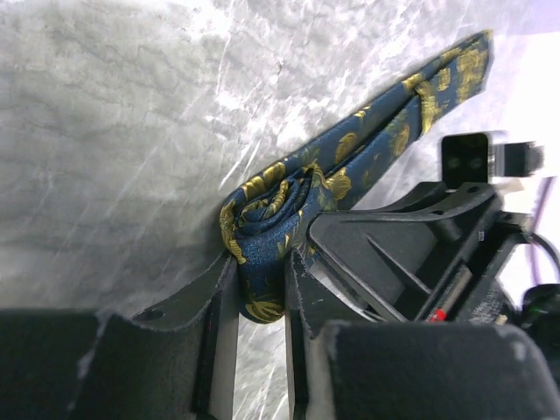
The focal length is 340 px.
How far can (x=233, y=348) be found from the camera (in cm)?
12.6

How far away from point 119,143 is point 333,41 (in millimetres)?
129

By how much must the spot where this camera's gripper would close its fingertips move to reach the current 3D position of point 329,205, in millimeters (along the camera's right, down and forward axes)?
(32, -21, 28)

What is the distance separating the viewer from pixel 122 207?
118 mm

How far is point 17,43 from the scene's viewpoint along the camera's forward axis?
86mm

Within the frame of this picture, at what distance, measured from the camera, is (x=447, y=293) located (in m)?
0.181

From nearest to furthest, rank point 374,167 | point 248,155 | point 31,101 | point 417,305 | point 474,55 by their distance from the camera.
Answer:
point 31,101
point 248,155
point 417,305
point 374,167
point 474,55

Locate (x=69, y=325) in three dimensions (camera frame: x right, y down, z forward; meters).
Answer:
(-0.022, 0.012, 0.035)

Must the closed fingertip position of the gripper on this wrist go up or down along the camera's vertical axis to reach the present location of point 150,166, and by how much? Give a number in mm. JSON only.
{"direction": "up", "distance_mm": 34}

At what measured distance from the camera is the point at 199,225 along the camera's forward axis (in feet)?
0.479

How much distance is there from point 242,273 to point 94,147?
6.9cm

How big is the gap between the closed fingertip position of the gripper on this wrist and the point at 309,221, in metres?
0.027

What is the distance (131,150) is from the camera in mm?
115

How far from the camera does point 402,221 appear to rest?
0.183m

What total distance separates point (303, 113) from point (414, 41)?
0.467ft

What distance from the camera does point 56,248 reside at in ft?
0.344

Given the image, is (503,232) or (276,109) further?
(503,232)

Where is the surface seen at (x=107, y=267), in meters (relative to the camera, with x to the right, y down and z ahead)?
(-0.060, 0.019, 0.119)

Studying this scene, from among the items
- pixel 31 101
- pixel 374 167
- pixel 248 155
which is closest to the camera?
pixel 31 101

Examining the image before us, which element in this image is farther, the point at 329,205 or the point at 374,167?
the point at 374,167

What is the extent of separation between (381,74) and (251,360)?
0.665ft

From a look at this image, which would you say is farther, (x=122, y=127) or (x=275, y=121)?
(x=275, y=121)

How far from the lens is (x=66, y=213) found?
0.105 meters

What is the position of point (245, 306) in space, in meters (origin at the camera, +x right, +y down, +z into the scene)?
(-0.014, 0.039, 0.143)

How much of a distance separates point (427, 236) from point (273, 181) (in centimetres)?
9.5

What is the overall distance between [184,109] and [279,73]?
2.16 inches

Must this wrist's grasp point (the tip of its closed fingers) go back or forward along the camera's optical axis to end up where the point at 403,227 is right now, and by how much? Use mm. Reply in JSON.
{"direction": "forward", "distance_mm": 36}
